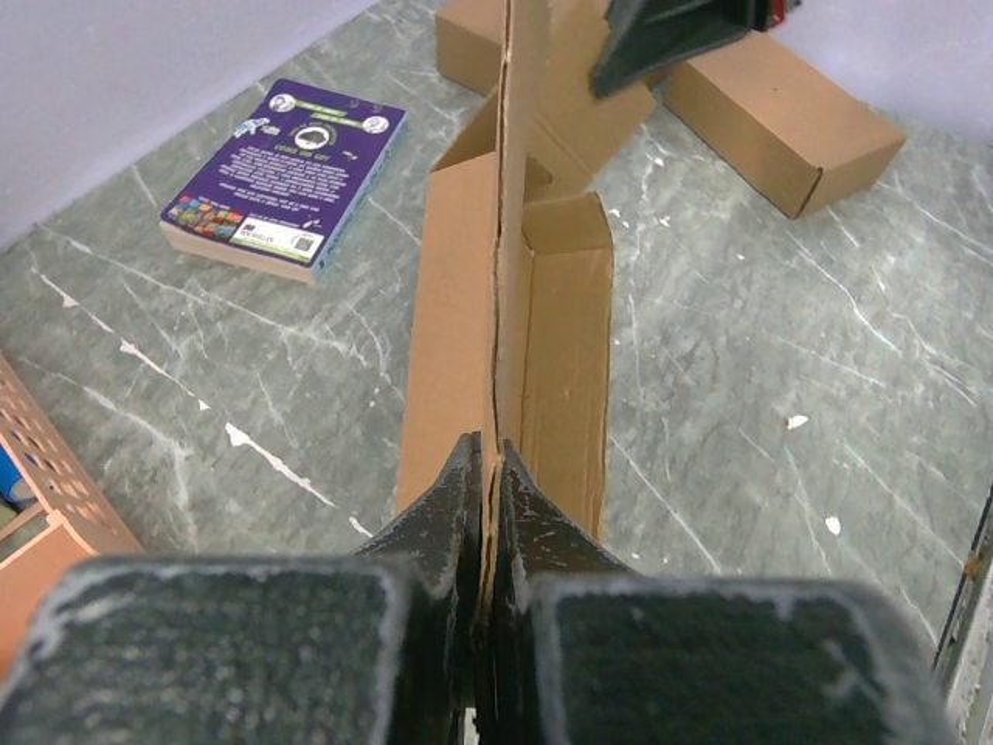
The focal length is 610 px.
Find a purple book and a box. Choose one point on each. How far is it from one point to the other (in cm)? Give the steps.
Purple book: at (273, 197), depth: about 49.1 cm
Box: at (801, 140), depth: about 47.7 cm
Difference across the image: about 42.5 cm
Depth difference = 49.1 - 47.7 = 1.4 cm
Straight-line distance = sqrt(difference across the image^2 + depth difference^2) = sqrt(42.5^2 + 1.4^2) = 42.5 cm
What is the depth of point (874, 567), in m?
0.36
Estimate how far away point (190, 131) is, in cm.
56.7
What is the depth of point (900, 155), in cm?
54.4
